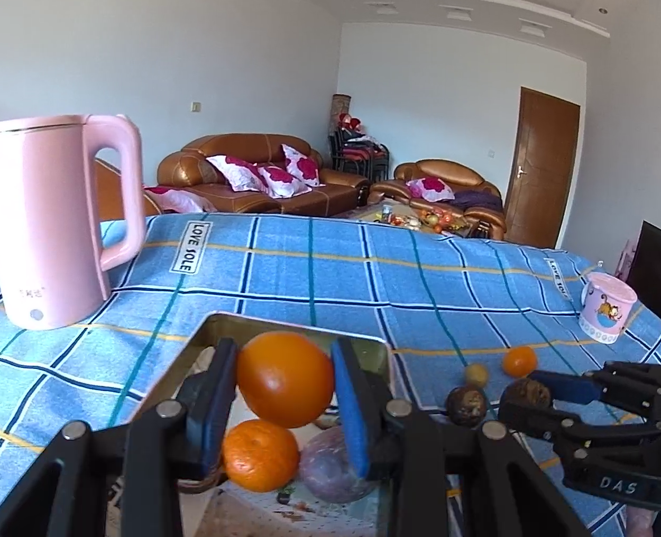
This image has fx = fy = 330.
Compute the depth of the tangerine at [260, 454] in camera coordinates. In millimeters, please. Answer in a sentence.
The camera sees the tangerine at [260, 454] at a depth of 153mm.
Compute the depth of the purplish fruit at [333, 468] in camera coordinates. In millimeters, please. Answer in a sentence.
The camera sees the purplish fruit at [333, 468] at a depth of 147mm.
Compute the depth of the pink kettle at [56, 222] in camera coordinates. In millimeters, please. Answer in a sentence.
The camera sees the pink kettle at [56, 222] at a depth of 221mm.
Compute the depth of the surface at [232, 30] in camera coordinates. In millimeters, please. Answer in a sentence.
The camera sees the surface at [232, 30] at a depth of 2329mm.
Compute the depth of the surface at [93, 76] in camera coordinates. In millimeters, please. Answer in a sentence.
The camera sees the surface at [93, 76] at a depth of 1445mm.
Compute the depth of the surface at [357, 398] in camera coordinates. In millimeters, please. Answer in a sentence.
The camera sees the surface at [357, 398] at a depth of 85mm.
